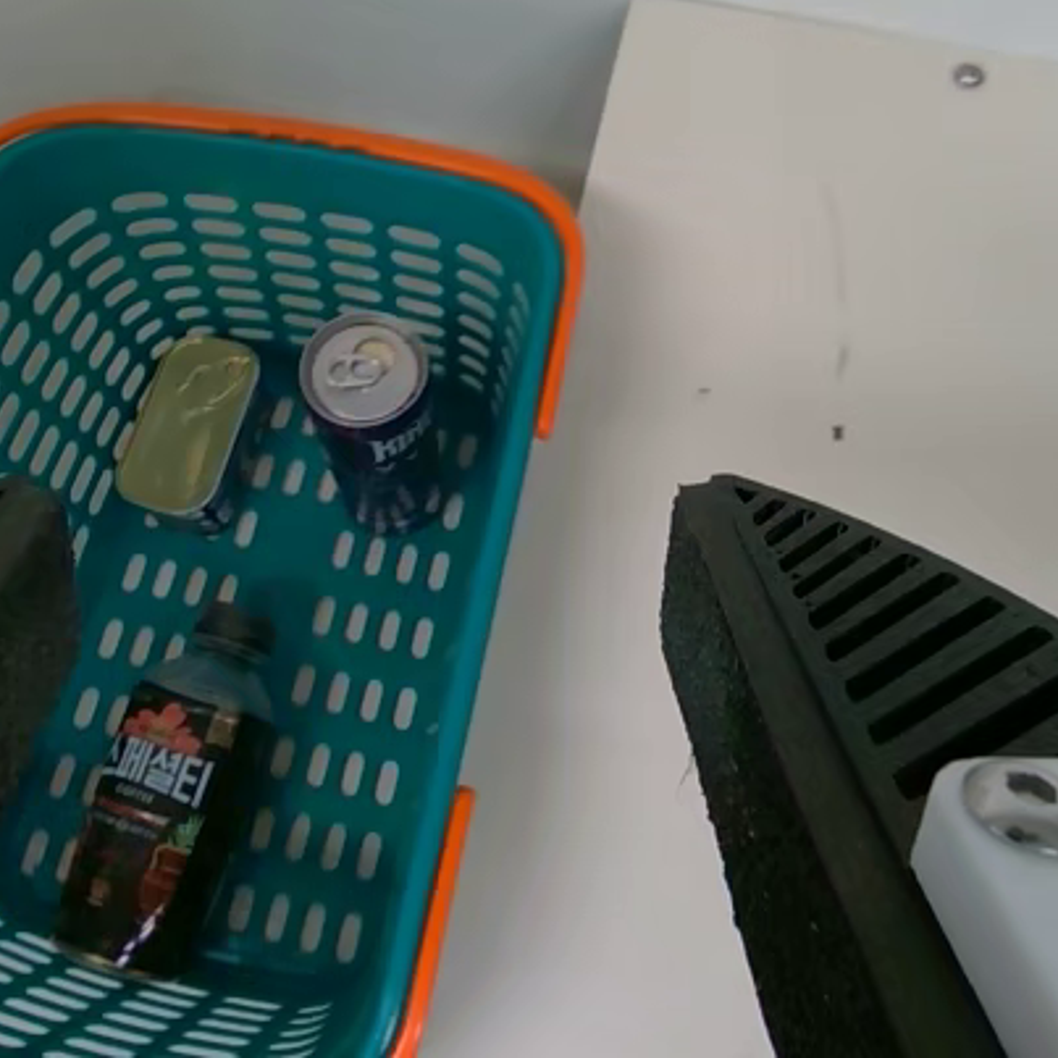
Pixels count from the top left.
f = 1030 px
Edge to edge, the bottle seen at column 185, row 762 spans 0.068 m.
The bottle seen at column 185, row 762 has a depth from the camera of 0.459 m.
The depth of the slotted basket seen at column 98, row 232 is 0.507 m.
